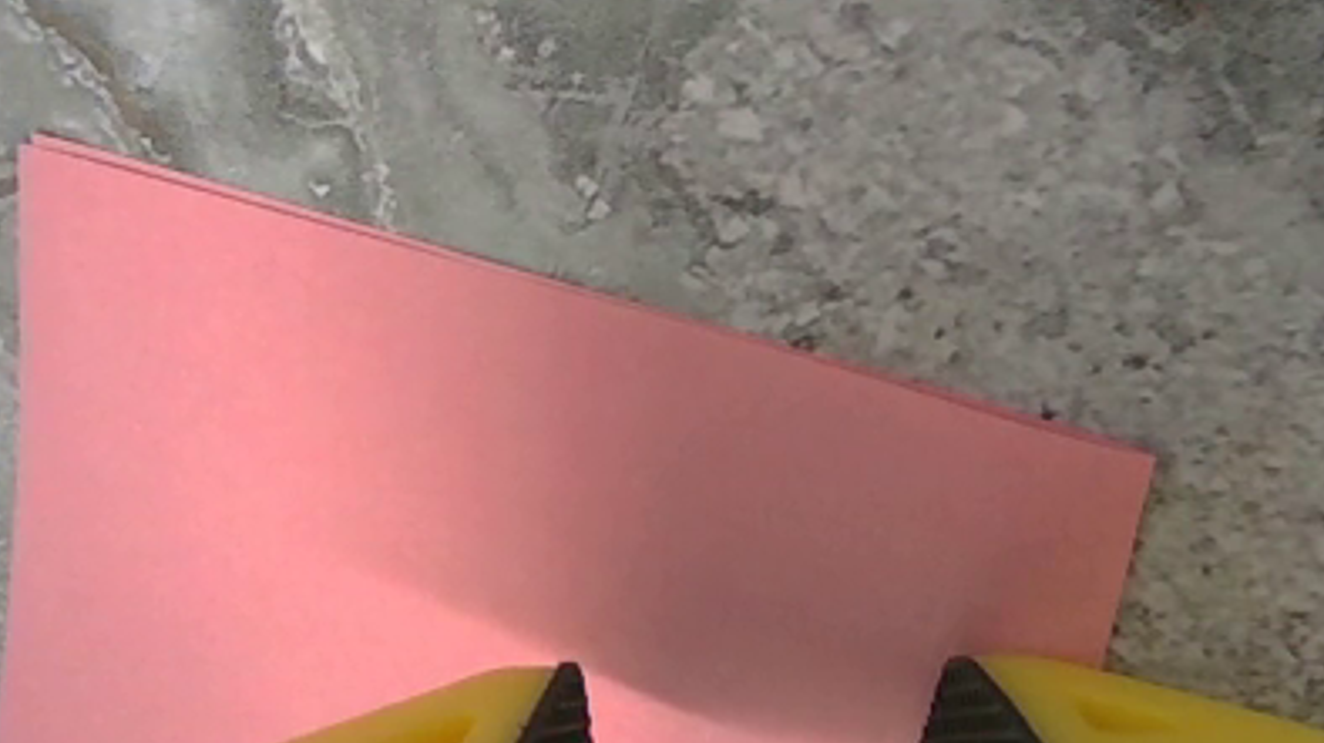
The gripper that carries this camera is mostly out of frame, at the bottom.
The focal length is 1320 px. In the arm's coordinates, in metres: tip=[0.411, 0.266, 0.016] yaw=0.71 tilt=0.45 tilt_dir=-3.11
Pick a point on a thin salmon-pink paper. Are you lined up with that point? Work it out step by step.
Thin salmon-pink paper: pixel (344, 468)
Going straight down, the gripper lands at: (794, 693)
Gap right in the picture ≈ -0.039 m
Gap up in the picture ≈ 0.013 m
Picture right, in the arm's axes = (cos(yaw), sin(yaw)) = (cos(0.71), sin(0.71)) = (0.758, 0.652)
Picture up, in the arm's axes = (-sin(yaw), cos(yaw)) = (-0.652, 0.758)
Move = gap right × picture right + gap up × picture up = -0.039 × (0.758, 0.652) + 0.013 × (-0.652, 0.758) = (-0.038, -0.016) m
Target = tip + move = (0.411, 0.266) + (-0.038, -0.016) = (0.373, 0.250) m
Distance to move = √((-0.038)² + (-0.016)²) = 0.041 m
Lined up (within 0.02 m)? 0.041 ≥ 0.02, so no
